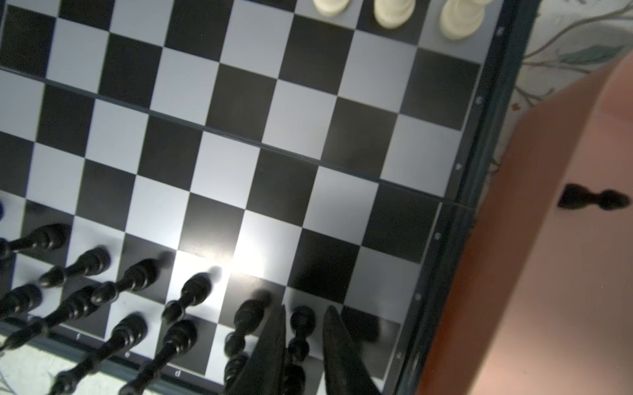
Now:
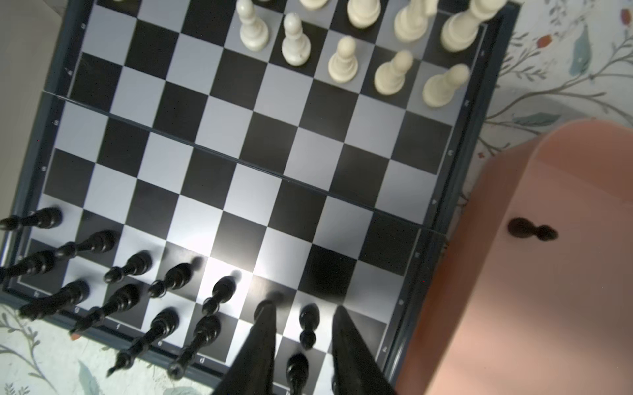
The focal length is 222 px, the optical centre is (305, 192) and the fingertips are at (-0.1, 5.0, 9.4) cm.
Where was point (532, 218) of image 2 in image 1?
[587, 182]
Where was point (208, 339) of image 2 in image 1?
[179, 350]
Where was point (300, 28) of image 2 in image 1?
out of view
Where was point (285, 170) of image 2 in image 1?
[263, 136]
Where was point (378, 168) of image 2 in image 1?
[383, 127]
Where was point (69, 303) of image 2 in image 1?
[13, 312]
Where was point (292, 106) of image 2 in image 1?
[269, 53]
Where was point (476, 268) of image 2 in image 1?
[521, 252]
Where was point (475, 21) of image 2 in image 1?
out of view
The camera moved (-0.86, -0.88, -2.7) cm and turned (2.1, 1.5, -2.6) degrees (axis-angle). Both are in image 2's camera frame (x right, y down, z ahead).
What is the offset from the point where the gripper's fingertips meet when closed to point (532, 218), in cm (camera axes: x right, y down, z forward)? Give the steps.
Same point in image 1: (587, 182)
Lens distortion: small
With the camera's turn undone = (587, 182) rotated by (-2.1, -1.5, 2.6) degrees = (572, 203)
Parallax in x = 572 - 532 = 40 px
Pixels from centre = 572 - 305 = 267 px
Depth = (focal length * move right - pixels from centre * move ahead) / parallax = (222 * (-0.86) - 267 * (-2.7)) / 40 = (-190.92 - (-720.9)) / 40 = 529.98 / 40 = 13.2 cm
Right of the camera ~ 13.6 cm
Down from the camera ~ 1.4 cm
Offset = (right, down, depth) - fingertips = (13.6, 1.4, 13.2) - (-0.1, 5.0, 9.4) = (13.7, -3.6, 3.8) cm
Would the fingertips close on that exact spot? no
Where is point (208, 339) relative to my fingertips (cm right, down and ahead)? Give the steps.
Same point in image 1: (179, 350)
Lens distortion: small
With the camera's turn undone = (179, 350) rotated by (-2.1, -1.5, 2.6) degrees = (160, 359)
Parallax in x = 160 - 208 = -48 px
Pixels from centre = 160 - 305 = -145 px
Depth = (focal length * move right - pixels from centre * move ahead) / parallax = (222 * (-0.86) - (-145) * (-2.7)) / (-48) = (-190.92 - 391.5) / (-48) = -582.42 / (-48) = 12.1 cm
Right of the camera ~ -5.3 cm
Down from the camera ~ 7.5 cm
Offset = (right, down, depth) - fingertips = (-5.3, 7.5, 12.1) - (-0.1, 5.0, 9.4) = (-5.2, 2.5, 2.7) cm
Would the fingertips close on that exact spot? no
